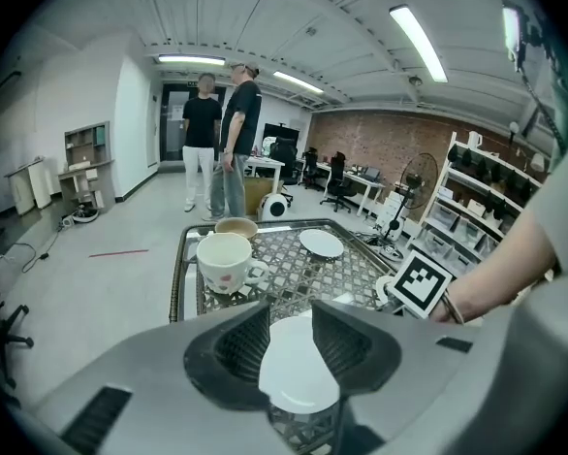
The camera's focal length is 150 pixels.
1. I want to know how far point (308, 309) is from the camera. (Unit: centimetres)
28.6 cm
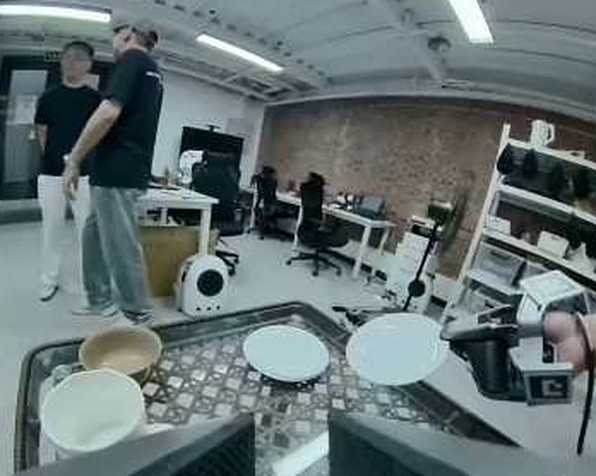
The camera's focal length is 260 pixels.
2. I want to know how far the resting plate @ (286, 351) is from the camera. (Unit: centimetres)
45.5 cm
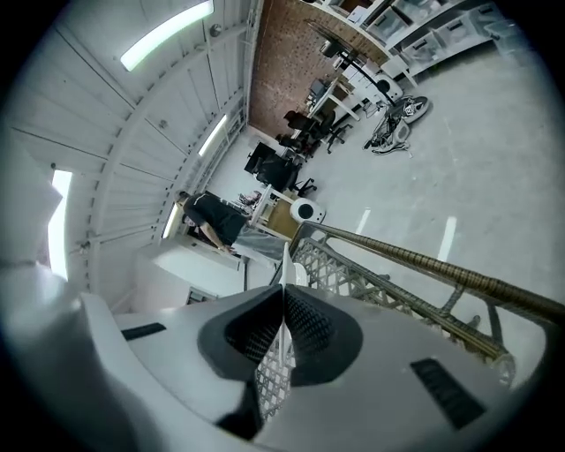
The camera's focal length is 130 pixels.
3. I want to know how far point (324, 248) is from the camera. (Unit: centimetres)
32.4 cm
